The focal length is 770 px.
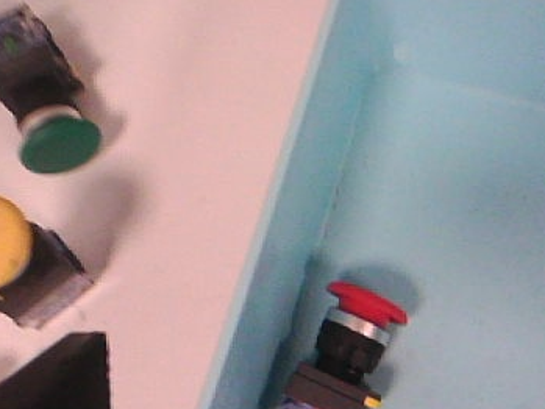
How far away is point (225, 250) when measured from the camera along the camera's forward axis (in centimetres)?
38.1

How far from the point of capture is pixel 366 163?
15.01 inches

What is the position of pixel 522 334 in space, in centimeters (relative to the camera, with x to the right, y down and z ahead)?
(11.6, 6.0, 34.8)

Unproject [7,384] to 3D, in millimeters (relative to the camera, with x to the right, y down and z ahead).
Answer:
(-33, 23, 101)

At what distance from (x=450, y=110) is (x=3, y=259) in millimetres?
219

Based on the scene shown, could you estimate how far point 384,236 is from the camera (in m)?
0.37

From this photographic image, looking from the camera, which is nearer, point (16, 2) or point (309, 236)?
point (309, 236)

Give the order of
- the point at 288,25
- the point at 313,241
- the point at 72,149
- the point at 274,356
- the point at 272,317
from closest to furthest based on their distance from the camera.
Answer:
1. the point at 272,317
2. the point at 274,356
3. the point at 313,241
4. the point at 72,149
5. the point at 288,25

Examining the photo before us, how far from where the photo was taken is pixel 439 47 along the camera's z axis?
36.2cm

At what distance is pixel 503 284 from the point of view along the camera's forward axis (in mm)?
356

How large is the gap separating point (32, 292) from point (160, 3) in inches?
6.88

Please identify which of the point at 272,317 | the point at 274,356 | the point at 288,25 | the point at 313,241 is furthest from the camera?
the point at 288,25

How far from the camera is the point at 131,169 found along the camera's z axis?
0.40m

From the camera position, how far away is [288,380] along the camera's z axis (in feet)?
1.15

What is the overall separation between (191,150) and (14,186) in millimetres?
89

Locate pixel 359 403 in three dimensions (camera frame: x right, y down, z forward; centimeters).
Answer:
(3.6, 8.3, 31.8)

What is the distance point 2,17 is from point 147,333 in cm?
17.4

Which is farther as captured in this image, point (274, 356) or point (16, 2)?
point (16, 2)

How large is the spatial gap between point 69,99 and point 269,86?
9.9 centimetres

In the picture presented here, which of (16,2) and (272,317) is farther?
(16,2)

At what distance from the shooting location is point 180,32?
0.42 meters

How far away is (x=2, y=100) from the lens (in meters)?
0.39

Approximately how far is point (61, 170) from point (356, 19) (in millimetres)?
171
